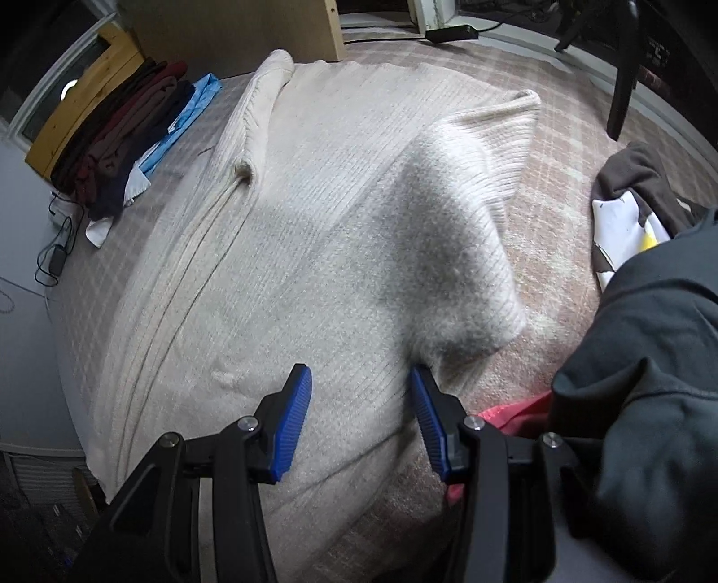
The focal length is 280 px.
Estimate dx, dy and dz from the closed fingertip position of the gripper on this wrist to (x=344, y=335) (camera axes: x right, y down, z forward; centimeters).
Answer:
(-0.8, -1.9, 0.0)

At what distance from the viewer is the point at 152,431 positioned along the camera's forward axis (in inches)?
5.34

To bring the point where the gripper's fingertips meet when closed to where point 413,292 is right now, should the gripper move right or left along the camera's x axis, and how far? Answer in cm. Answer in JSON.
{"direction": "right", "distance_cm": 2.2}

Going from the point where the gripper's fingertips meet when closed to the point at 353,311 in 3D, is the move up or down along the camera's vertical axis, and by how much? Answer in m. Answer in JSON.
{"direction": "up", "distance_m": 0.030}

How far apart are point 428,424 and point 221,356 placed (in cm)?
11.5

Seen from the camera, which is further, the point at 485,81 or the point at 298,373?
the point at 485,81

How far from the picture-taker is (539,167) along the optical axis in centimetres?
12.3

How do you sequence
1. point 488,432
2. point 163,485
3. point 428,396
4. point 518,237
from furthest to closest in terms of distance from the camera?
point 518,237 → point 428,396 → point 488,432 → point 163,485

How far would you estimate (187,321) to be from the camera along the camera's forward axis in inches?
5.87

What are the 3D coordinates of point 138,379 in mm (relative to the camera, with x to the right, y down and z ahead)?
(-160, 59, 147)

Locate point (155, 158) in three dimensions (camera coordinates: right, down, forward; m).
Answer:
(-0.273, -0.186, 0.258)

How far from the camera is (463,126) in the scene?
0.132 metres

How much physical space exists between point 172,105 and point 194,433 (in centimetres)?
42.7

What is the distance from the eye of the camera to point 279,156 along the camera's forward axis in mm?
176

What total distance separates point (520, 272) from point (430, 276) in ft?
0.146

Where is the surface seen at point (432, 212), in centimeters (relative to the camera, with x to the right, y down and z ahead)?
(3.0, -3.5, 10.8)

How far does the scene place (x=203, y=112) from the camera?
0.856 feet

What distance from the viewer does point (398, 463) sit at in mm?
110

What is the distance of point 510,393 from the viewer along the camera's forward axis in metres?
0.101

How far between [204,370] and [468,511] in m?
0.147

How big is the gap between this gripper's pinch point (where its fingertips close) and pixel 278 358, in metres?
0.042

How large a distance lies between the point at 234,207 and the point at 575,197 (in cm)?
21.4

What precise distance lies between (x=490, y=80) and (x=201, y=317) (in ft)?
0.905

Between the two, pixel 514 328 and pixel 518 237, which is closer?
pixel 514 328

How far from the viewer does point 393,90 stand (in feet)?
0.560

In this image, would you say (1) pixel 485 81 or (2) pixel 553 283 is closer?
(2) pixel 553 283

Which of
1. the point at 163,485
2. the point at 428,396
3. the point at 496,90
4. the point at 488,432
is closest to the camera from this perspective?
the point at 163,485
